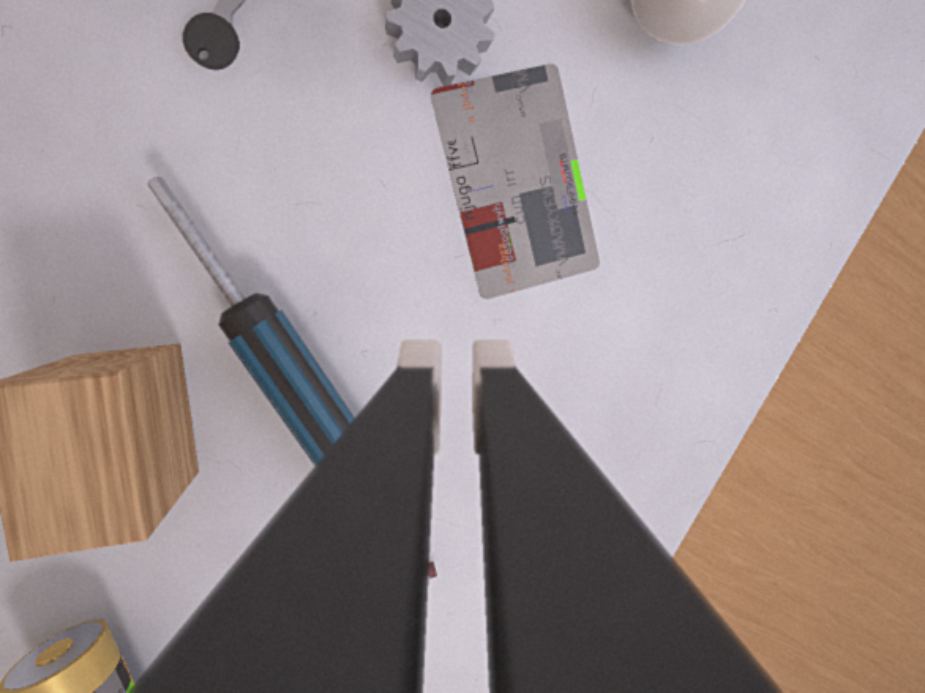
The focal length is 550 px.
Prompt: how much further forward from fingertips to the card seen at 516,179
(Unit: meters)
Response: 0.124 m

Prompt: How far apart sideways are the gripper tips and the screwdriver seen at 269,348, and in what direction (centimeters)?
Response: left: 6.6 cm

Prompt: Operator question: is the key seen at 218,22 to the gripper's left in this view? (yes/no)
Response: yes

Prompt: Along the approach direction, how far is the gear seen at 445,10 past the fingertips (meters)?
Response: 0.128 m

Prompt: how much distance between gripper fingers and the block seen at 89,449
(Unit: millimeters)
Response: 114 mm

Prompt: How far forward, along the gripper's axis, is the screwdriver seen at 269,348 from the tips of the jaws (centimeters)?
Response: 6.8 cm

